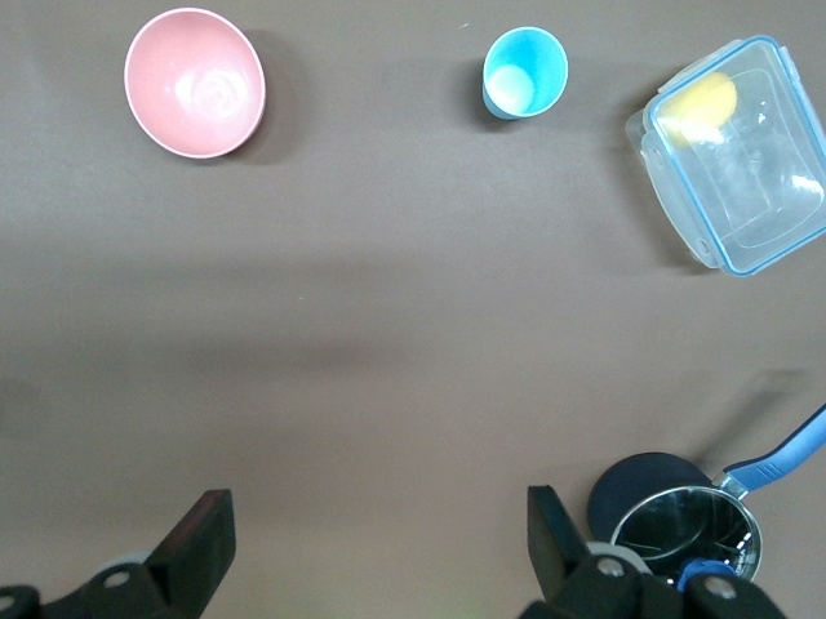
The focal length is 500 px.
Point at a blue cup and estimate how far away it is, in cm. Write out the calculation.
Position in the image: (525, 63)
Opposite edges: (525, 27), (525, 116)
Size in pixels = 116 - 27 = 89 px
Actual size ≈ 8.5 cm
Distance from the camera = focal length * actual size / size in pixels = 500 * 8.5 / 89 = 47.8 cm
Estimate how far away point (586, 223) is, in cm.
55.5
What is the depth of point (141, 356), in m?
0.591
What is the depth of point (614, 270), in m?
0.567
